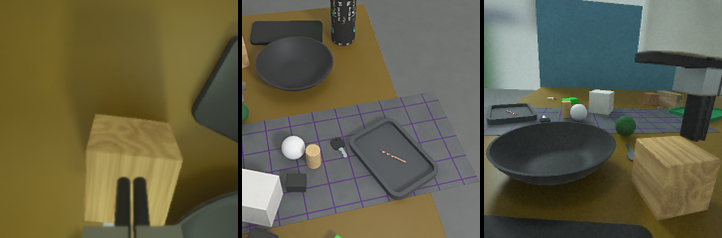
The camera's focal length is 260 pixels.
- From the camera's point of view, which is nearer: pixel (13,159) or pixel (20,231)?
(A) pixel (20,231)
(B) pixel (13,159)
- (B)
- Which has the larger depth value, the cube located at (129,159) or pixel (0,154)?
(A) the cube located at (129,159)
(B) pixel (0,154)
- (B)
- How much distance separates the camera from pixel (2,112)?
(A) 17 inches
(B) 8 inches
- (B)
- How far back from the lens is pixel (17,108)?
(A) 5 inches
(B) 4 inches
(C) 8 inches
(D) 11 inches
- (C)
- Please give distance of pixel (0,154) from the cube located at (129,159).
(A) 5 inches
(B) 11 inches
(C) 7 inches
- (A)
